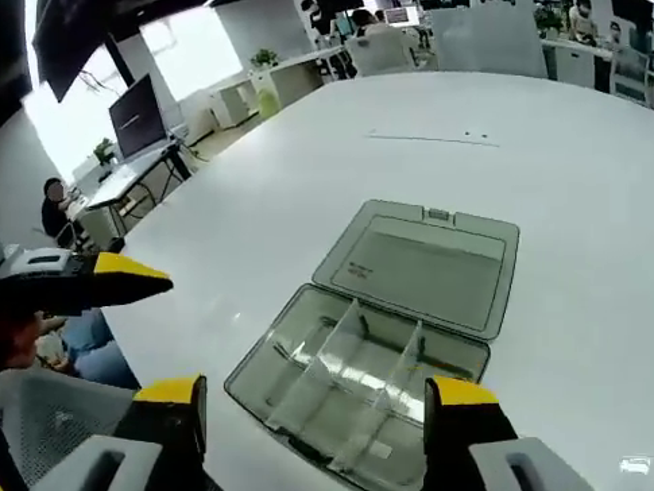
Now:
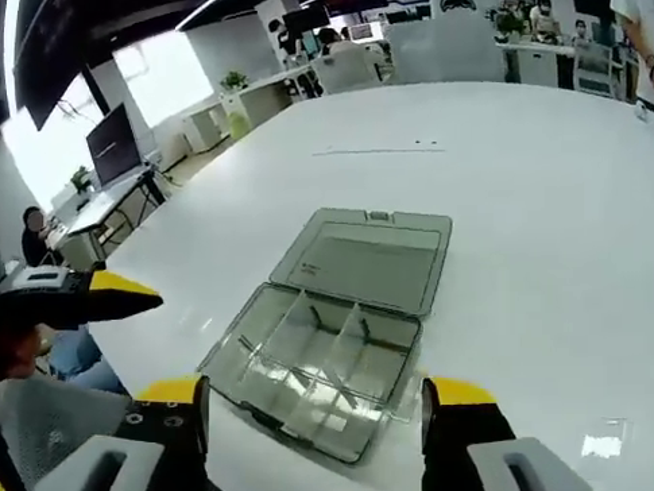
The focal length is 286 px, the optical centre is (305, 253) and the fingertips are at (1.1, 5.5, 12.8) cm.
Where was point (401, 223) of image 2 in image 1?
[462, 225]
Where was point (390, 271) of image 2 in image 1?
[451, 281]
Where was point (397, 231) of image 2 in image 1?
[457, 234]
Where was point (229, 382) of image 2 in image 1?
[262, 398]
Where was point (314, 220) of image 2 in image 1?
[363, 213]
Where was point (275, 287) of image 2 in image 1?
[319, 290]
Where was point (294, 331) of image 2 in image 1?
[339, 342]
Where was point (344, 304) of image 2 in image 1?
[400, 317]
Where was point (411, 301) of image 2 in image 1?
[475, 318]
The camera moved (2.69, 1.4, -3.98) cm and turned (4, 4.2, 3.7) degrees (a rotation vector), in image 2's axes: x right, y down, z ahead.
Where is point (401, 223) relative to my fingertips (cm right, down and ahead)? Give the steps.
Same point in image 1: (462, 225)
Lens distortion: too large to triangulate
Depth ≈ 29.0 cm
Right of the camera ≈ 10.2 cm
Down from the camera ≈ -3.2 cm
Offset = (right, down, depth) - fingertips = (10.2, -3.2, 29.0) - (1.1, 5.5, 12.8) = (9.1, -8.7, 16.2) cm
Would closing now pinch that exact spot? no
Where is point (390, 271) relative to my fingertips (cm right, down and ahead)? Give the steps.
Same point in image 1: (451, 281)
Lens distortion: too large to triangulate
Depth ≈ 26.0 cm
Right of the camera ≈ 8.0 cm
Down from the camera ≈ 1.7 cm
Offset = (right, down, depth) - fingertips = (8.0, 1.7, 26.0) - (1.1, 5.5, 12.8) = (6.9, -3.8, 13.2) cm
Would closing now pinch that exact spot? no
